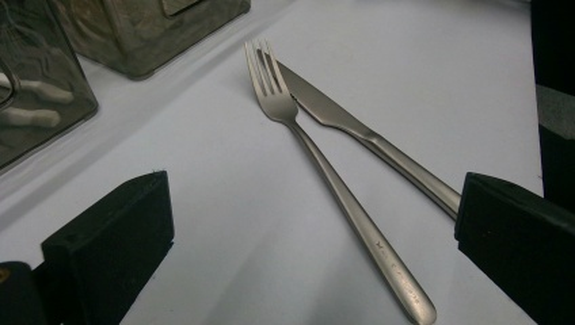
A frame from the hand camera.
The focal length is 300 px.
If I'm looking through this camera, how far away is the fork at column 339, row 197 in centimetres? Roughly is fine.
That's 16 cm.
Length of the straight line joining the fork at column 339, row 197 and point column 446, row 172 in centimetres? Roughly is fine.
I get 7 cm.
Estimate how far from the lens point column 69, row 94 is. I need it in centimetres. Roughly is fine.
16 cm.
